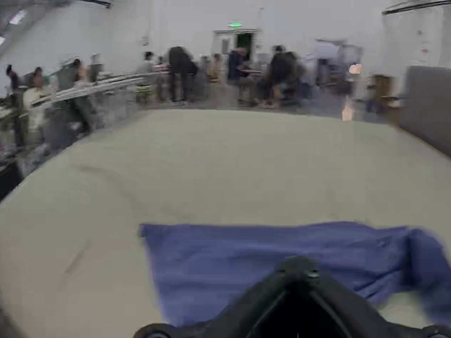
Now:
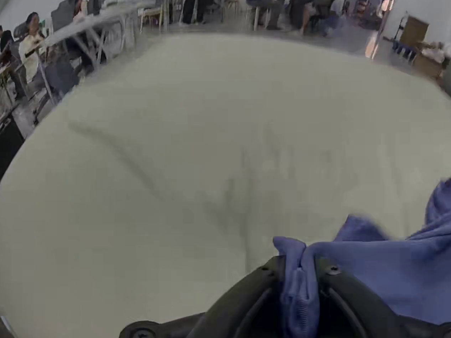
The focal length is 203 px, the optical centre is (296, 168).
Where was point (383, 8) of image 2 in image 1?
[352, 73]
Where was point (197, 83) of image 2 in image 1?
[177, 142]
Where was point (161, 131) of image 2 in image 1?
[147, 171]
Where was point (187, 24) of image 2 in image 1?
[174, 102]
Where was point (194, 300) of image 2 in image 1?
[149, 266]
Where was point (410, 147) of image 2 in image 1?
[352, 171]
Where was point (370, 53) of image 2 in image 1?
[346, 117]
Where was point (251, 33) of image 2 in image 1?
[233, 107]
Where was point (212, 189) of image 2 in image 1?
[177, 202]
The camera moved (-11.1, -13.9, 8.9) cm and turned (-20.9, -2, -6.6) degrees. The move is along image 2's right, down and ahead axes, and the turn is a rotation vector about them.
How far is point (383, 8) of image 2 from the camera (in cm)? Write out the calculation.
Same point in image 1: (352, 73)
Lens distortion: too large to triangulate
Estimated depth ≈ 501.5 cm
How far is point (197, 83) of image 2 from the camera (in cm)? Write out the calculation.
Same point in image 1: (177, 142)
Lens distortion: too large to triangulate
Estimated depth ≈ 54.2 cm
